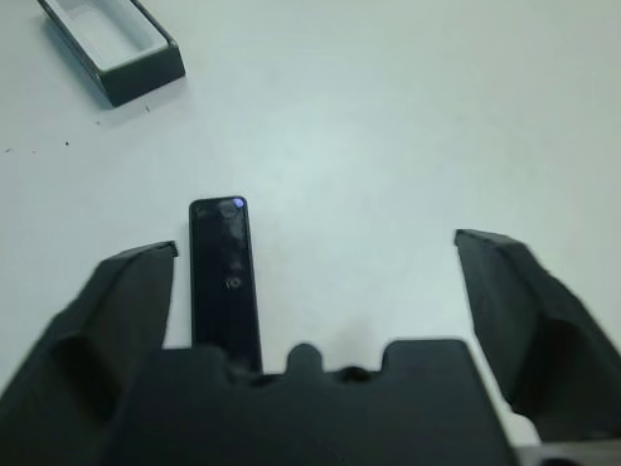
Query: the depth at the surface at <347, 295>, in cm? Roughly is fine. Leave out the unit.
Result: 18
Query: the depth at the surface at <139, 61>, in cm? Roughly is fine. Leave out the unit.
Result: 22
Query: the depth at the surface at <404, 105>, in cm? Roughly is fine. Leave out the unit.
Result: 24
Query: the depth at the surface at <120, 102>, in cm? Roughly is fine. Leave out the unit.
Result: 22
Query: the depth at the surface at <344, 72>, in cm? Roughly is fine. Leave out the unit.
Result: 25
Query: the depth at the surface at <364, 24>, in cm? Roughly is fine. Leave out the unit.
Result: 27
